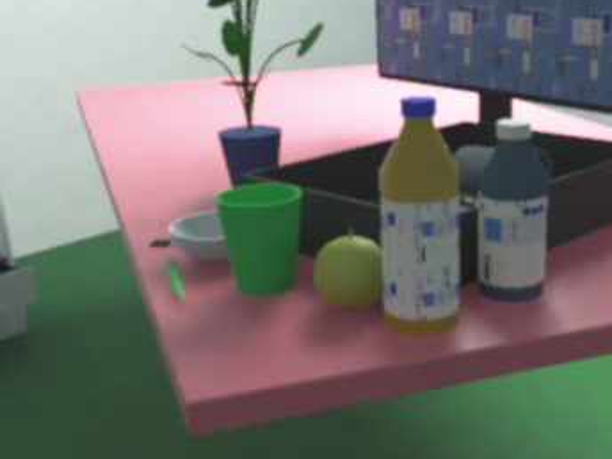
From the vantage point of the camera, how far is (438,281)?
0.769 m

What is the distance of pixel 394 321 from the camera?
31.16 inches

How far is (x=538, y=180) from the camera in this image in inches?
32.03

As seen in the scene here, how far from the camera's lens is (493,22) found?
1.381 m

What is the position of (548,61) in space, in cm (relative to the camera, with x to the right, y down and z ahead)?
(34.3, -23.8, 130.0)

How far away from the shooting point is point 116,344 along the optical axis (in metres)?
2.574

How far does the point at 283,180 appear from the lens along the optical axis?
3.614ft

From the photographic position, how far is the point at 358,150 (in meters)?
1.174

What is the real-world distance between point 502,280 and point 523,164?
108mm

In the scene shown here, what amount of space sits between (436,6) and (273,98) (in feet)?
2.135

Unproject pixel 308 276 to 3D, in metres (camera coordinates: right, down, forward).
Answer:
(0.003, 0.048, 0.944)

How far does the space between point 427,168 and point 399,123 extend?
98.5cm

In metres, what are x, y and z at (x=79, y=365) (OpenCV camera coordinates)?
(-0.599, 0.361, 2.453)

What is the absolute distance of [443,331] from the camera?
30.88 inches

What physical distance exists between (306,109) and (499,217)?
1128mm

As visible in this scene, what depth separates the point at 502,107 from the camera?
1.416 meters

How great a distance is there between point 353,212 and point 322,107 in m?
1.019
